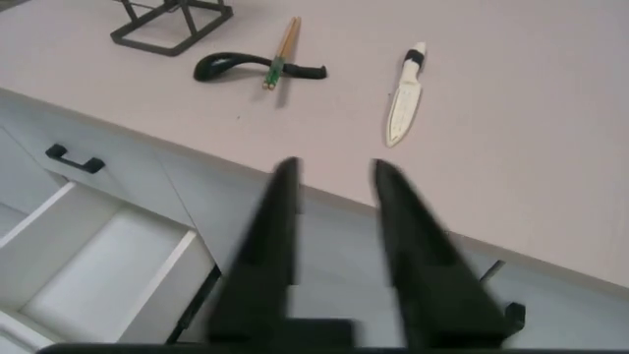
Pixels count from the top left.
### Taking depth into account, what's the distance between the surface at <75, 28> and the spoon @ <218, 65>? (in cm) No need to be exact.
Roughly 30 cm in a straight line.

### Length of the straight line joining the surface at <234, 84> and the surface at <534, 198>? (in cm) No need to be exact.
Close to 36 cm.

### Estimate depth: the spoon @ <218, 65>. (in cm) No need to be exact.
It's about 40 cm away.

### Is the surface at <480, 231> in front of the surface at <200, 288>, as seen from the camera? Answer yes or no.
Yes.

